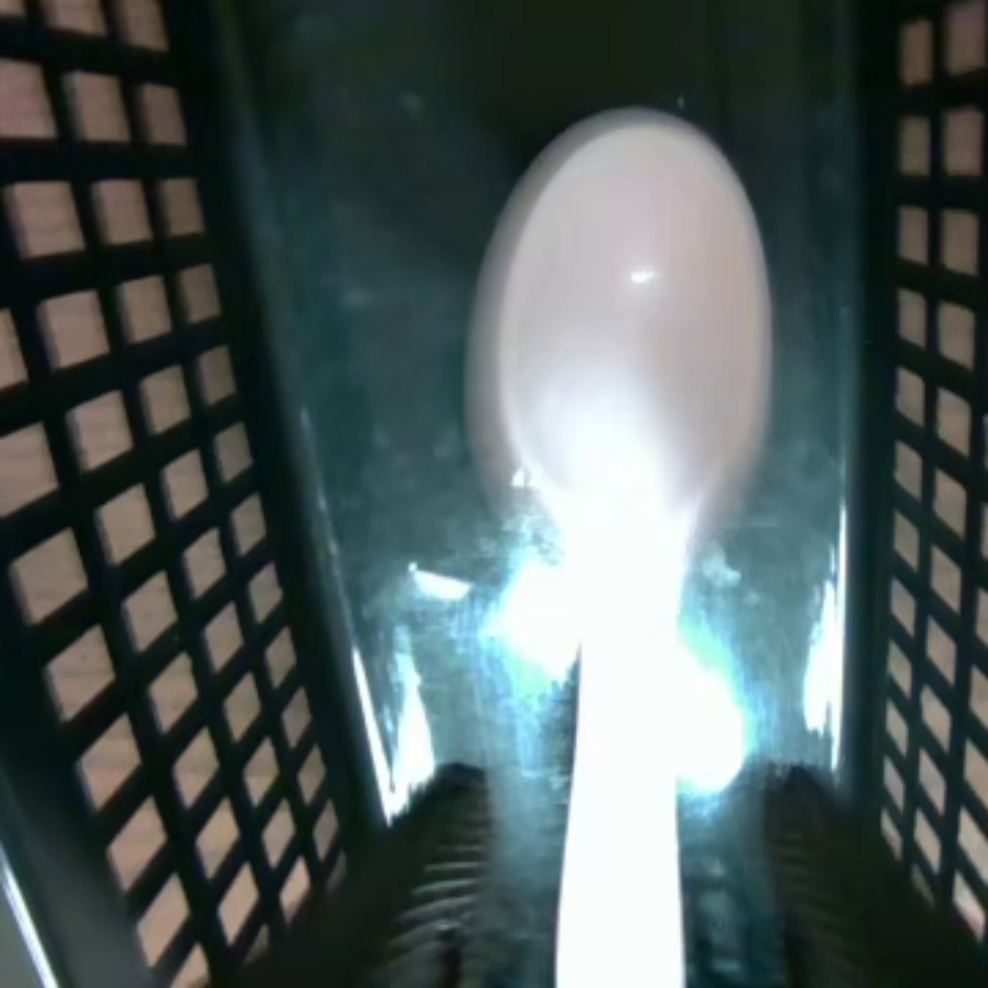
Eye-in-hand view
[request] Does the black basket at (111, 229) appear on the right-hand side relative to the gripper? Return a boolean.
[reply] False
[request] Along the approach axis only, how far from the fingertips to the black basket? Report lengths in mm. No need to be exact. Number only.
[reply] 42
